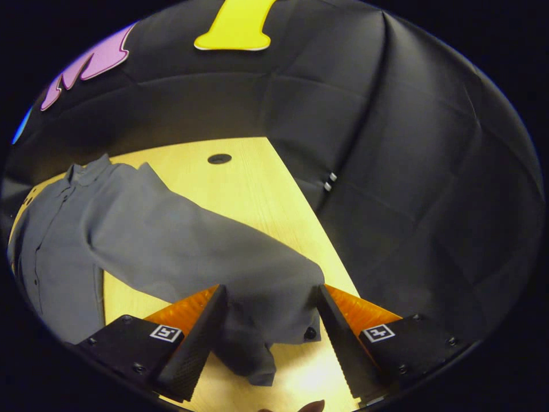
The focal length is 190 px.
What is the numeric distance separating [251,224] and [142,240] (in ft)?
0.485

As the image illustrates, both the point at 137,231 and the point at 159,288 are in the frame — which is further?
the point at 137,231

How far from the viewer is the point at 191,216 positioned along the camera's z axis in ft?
0.738

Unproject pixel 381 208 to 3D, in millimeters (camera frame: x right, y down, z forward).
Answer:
(307, 5, 466)

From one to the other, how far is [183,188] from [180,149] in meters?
0.215

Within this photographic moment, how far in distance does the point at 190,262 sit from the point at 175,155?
0.333 meters

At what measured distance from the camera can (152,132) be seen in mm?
382

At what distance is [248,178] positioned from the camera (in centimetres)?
32.3

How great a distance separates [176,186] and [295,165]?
16.33 inches

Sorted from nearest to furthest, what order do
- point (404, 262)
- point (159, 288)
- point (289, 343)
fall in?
point (289, 343) < point (159, 288) < point (404, 262)

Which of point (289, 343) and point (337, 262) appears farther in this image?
point (337, 262)

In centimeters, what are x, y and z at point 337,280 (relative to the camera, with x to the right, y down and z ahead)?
(7.2, 9.6, 18.7)

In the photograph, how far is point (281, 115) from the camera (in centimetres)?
46.7

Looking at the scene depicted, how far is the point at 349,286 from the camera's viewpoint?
0.180 metres

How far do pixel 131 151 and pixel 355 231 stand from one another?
0.756 m

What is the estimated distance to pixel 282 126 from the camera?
1.628 ft

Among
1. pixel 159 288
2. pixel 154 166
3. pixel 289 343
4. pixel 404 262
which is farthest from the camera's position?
pixel 404 262

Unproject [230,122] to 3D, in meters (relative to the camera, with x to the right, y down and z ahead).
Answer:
(-0.119, -0.260, 0.448)

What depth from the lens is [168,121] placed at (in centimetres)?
37.5

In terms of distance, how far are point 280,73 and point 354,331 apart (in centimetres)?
53.3

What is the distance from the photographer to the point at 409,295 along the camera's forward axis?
0.389m

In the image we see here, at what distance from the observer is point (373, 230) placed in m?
0.496
